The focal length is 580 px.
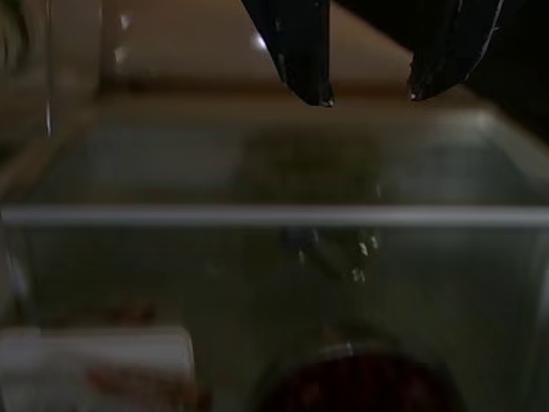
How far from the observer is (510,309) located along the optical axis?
538 millimetres

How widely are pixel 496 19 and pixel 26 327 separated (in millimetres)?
482

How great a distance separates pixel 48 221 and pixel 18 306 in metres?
0.081

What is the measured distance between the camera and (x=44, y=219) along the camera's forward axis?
0.472m

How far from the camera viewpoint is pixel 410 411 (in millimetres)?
489

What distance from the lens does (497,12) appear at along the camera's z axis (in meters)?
0.076

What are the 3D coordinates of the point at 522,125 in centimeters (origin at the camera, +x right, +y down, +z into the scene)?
(28.4, -9.1, 63.0)

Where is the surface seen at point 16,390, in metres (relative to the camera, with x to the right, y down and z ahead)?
(-0.195, 0.140, 0.459)

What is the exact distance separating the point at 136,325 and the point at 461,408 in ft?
0.871

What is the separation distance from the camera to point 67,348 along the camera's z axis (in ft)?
1.483

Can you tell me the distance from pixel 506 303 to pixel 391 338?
147mm

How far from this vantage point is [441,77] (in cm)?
8.9

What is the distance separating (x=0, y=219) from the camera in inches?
18.40

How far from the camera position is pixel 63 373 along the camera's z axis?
454mm

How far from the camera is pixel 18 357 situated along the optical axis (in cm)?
45.2

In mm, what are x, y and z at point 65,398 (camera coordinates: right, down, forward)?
(-156, 144, 452)
